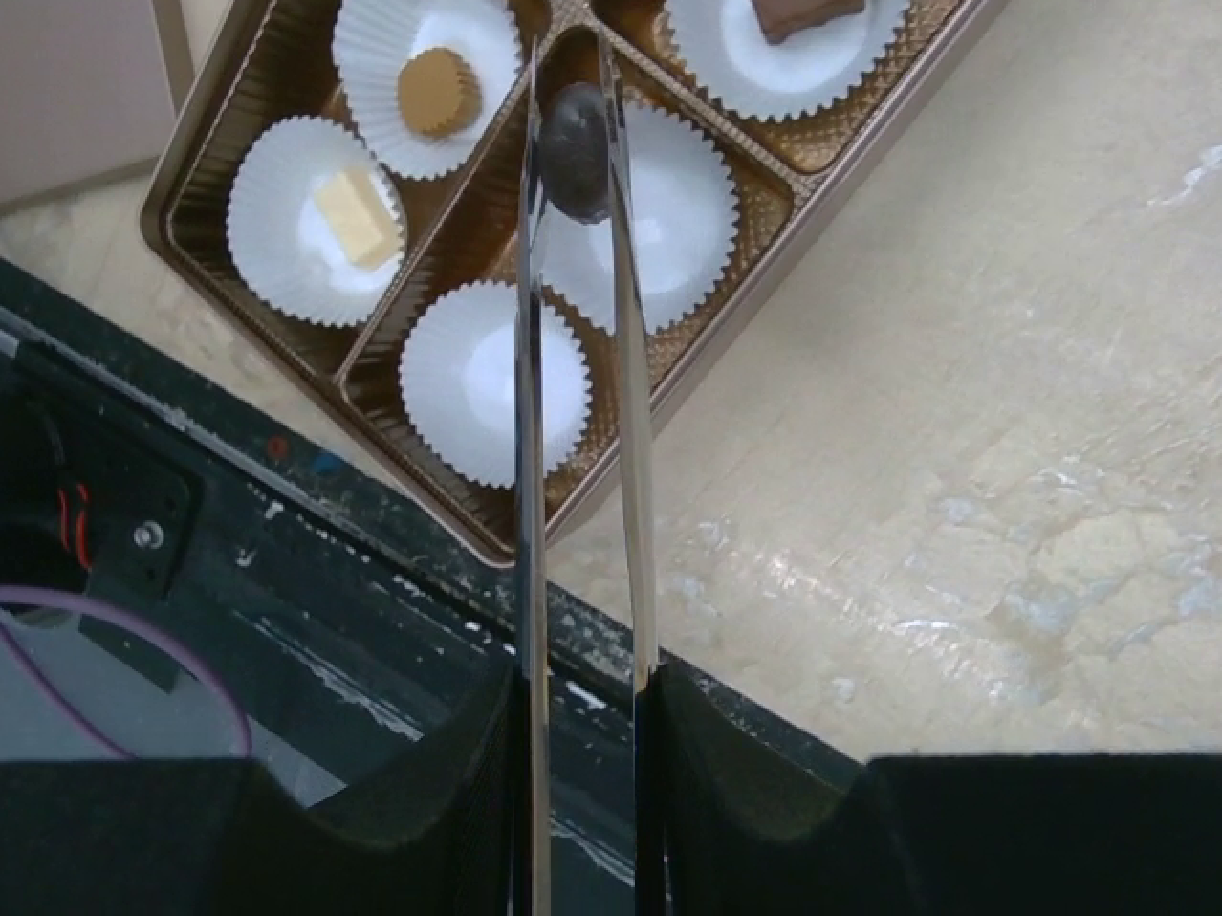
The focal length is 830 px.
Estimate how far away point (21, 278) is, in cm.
41.5
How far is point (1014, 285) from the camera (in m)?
0.271
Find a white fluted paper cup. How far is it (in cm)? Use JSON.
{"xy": [456, 370], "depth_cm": 31.7}
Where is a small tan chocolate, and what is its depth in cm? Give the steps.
Pixel: (438, 94)
Edge pixels: (399, 112), (475, 74)
Span in pixels = √((475 - 399)² + (112 - 74)²) = 85 px
Actual span ≈ 3.1 cm
Depth = focal length × actual span / span in pixels = 830 × 3.1 / 85 = 30.3 cm
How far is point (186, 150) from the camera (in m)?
0.304
